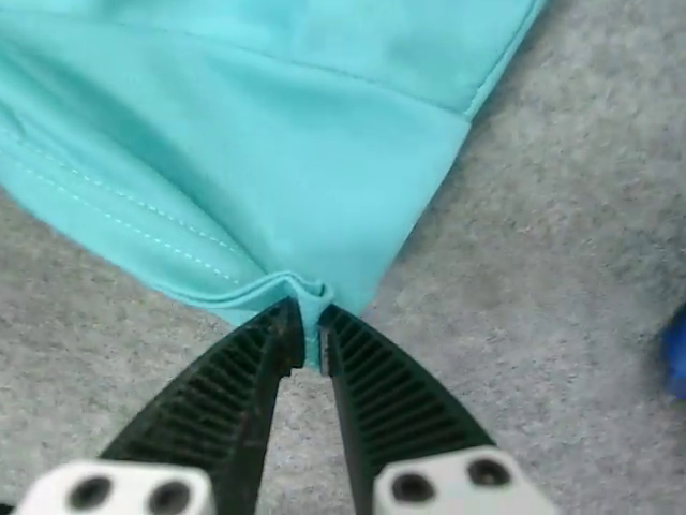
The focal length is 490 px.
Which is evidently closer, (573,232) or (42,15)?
(42,15)

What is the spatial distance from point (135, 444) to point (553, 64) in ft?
0.456

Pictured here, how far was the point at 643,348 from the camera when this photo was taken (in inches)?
6.93

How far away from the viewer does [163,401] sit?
93 mm

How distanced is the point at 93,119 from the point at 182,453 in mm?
106

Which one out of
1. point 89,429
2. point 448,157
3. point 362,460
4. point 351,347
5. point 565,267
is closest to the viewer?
point 362,460

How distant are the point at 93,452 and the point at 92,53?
0.159 metres

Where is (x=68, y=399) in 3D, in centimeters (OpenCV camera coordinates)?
(-10.7, 5.8, 19.4)

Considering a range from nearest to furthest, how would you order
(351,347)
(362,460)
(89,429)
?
1. (362,460)
2. (351,347)
3. (89,429)

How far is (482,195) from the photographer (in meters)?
0.154

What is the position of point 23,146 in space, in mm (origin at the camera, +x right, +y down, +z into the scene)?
(-94, -32, 146)

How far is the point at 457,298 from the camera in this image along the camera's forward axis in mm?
170

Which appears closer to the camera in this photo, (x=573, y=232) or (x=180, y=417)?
(x=180, y=417)

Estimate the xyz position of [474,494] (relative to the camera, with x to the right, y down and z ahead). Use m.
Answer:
(0.020, 0.036, 0.072)

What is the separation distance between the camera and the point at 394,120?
140 mm

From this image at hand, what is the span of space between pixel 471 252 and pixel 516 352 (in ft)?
0.148

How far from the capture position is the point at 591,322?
0.172 m

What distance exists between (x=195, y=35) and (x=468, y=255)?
106 millimetres

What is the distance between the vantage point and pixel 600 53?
0.136 meters

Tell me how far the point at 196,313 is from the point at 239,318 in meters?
0.021

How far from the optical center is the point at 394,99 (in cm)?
13.7

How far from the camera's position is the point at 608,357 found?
0.178 meters

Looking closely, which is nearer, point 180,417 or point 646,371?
point 180,417
